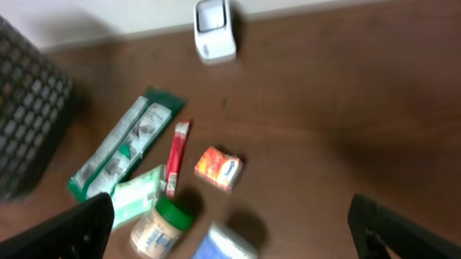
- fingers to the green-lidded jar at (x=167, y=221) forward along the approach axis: 8 inches
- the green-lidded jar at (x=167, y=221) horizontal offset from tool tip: left 4 inches
